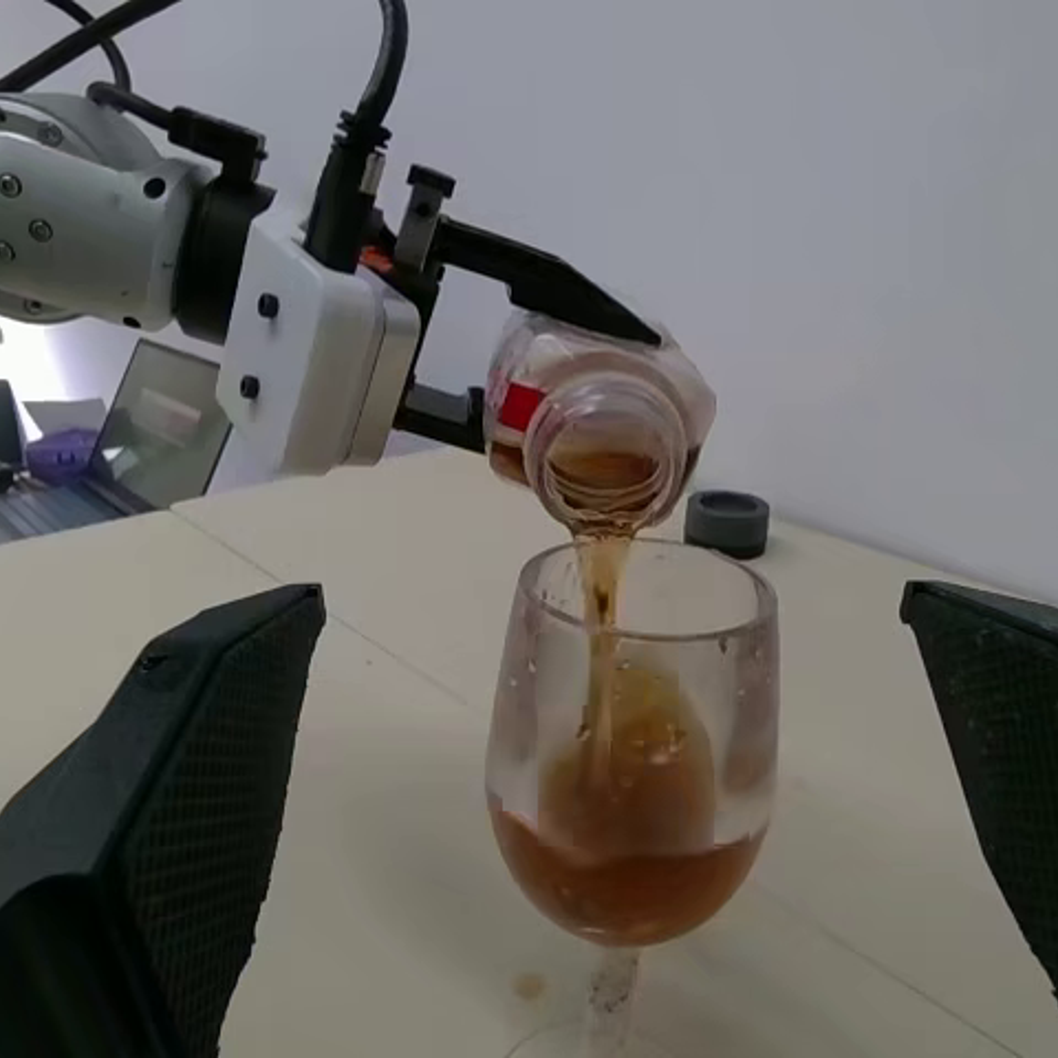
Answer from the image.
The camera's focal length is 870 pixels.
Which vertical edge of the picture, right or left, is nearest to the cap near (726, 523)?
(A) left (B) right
B
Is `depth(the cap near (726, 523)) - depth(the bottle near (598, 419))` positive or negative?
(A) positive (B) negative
A
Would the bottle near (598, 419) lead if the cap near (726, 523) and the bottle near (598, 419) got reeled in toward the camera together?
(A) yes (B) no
A
